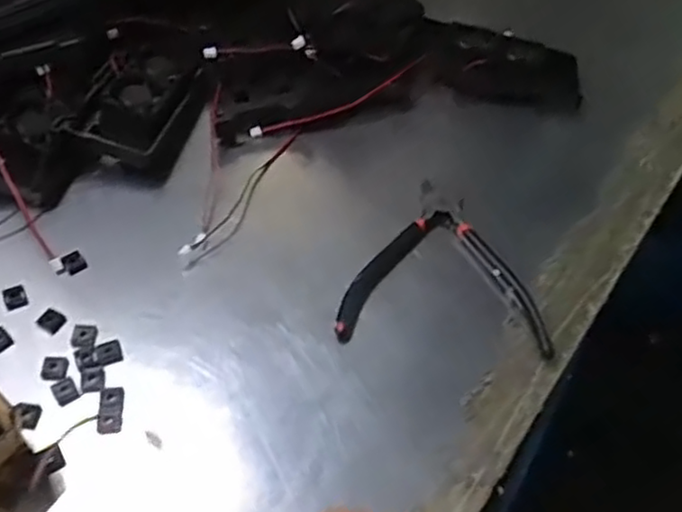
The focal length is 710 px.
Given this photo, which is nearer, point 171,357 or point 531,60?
point 171,357

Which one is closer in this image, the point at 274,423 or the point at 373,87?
the point at 274,423

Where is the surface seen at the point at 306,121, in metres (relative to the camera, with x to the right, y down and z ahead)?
(-0.027, -0.105, 0.553)

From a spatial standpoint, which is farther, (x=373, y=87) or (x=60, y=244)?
(x=373, y=87)

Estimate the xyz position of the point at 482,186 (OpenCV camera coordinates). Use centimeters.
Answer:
(10.2, -5.0, 51.3)

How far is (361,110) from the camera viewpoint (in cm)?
55.3

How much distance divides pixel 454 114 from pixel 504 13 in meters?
0.60

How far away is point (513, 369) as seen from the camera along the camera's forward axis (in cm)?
43.1

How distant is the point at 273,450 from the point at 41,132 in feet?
0.91

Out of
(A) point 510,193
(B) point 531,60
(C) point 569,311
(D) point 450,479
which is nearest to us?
(D) point 450,479

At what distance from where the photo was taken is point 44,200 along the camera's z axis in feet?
1.57

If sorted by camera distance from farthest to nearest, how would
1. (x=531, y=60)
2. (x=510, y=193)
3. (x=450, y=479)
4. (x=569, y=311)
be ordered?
(x=531, y=60)
(x=510, y=193)
(x=569, y=311)
(x=450, y=479)

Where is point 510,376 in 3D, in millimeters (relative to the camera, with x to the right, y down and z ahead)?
(101, 72, 428)

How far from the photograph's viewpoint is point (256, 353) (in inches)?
16.94

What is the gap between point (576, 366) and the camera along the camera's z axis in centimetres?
115.1

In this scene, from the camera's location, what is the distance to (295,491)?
0.38 m

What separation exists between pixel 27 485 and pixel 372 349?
0.21 m

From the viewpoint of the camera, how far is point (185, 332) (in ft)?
1.43

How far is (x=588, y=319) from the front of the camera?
0.46 meters

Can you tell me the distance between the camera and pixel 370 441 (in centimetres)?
39.8

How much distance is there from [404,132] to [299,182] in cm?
9.2

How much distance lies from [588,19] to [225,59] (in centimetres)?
55.7

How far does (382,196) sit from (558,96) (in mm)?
165
